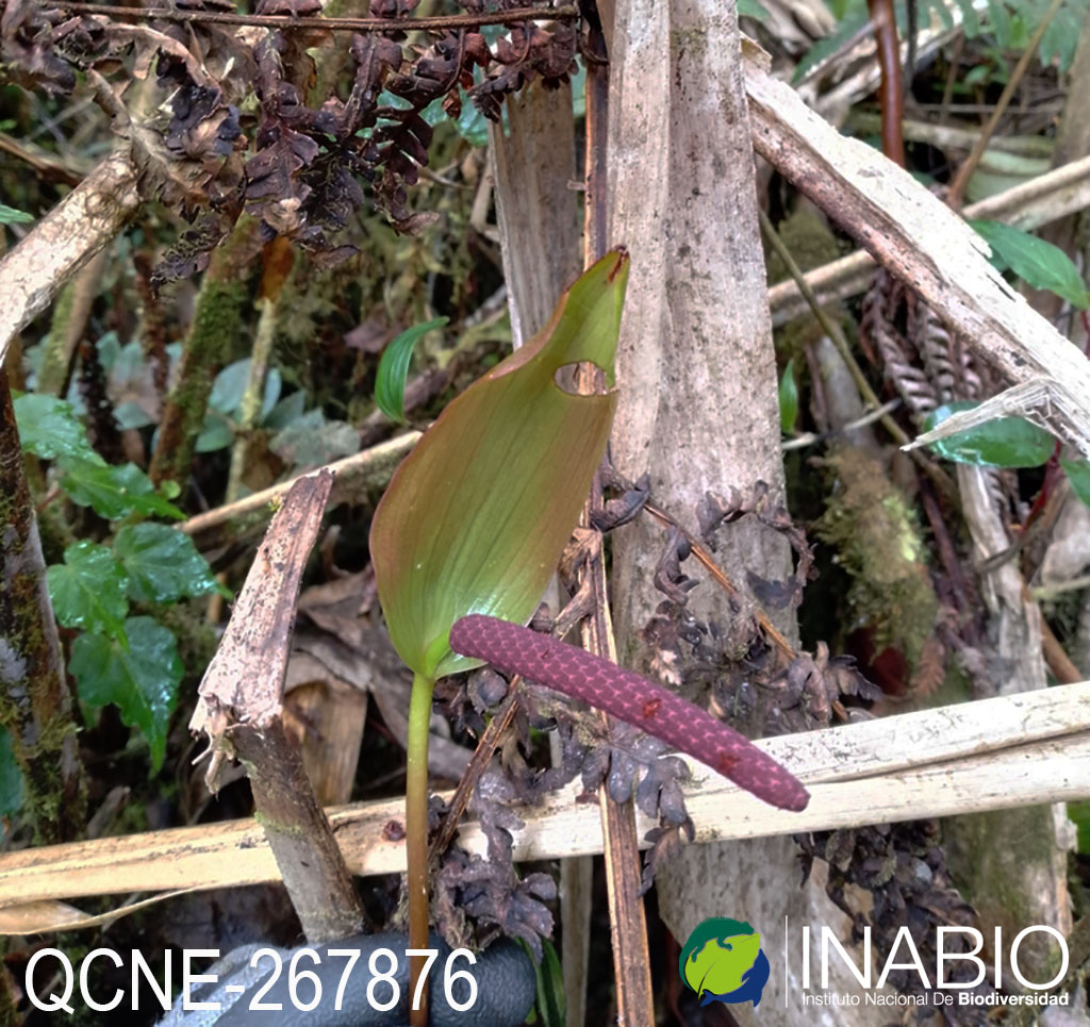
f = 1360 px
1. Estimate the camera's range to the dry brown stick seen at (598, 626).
~37.3 cm
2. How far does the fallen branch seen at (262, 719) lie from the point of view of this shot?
~32.6 cm
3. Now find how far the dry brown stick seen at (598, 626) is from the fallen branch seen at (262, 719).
~9.7 cm
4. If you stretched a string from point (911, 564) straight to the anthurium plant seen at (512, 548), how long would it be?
~26.7 cm
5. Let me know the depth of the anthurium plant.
~33.1 cm
